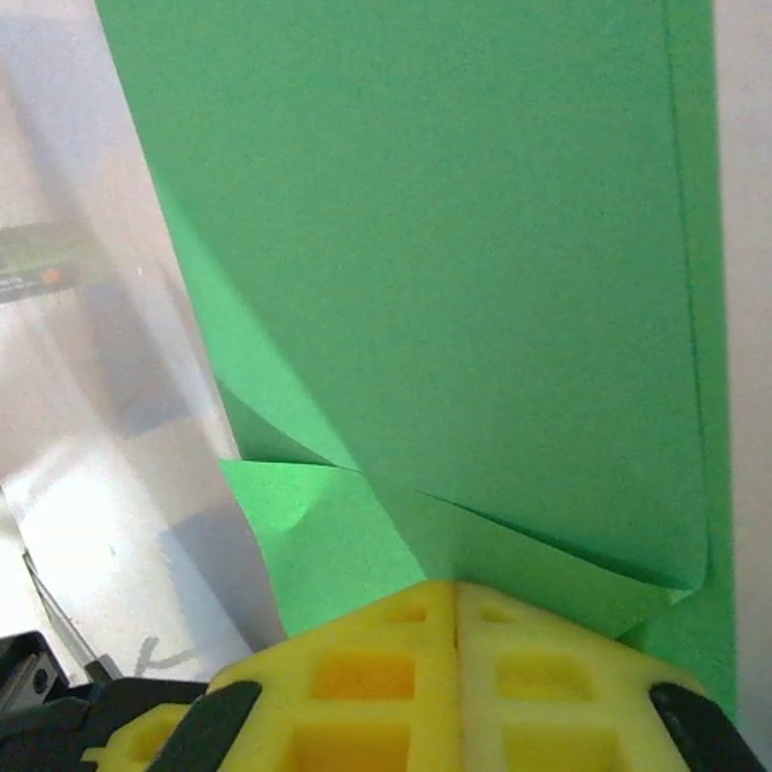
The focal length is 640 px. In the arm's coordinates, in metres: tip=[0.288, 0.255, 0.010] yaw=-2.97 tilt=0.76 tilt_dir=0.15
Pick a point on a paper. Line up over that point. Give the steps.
Paper: at (468, 289)
Spot straight below the gripper: (462, 607)
Gap right in the picture ≈ -0.001 m
Gap up in the picture ≈ 0.049 m
Picture right, in the arm's axes = (cos(yaw), sin(yaw)) = (cos(-2.97), sin(-2.97)) = (-0.985, -0.171)
Picture up, in the arm's axes = (-sin(yaw), cos(yaw)) = (0.171, -0.985)
Move = gap right × picture right + gap up × picture up = -0.001 × (-0.985, -0.171) + 0.049 × (0.171, -0.985) = (0.009, -0.048) m
Target = tip + move = (0.288, 0.255) + (0.009, -0.048) = (0.297, 0.207) m
Distance to move = √(0.009² + (-0.048)²) = 0.049 m
Lined up before the move (within 0.02 m)? 0.049 ≥ 0.02, so no
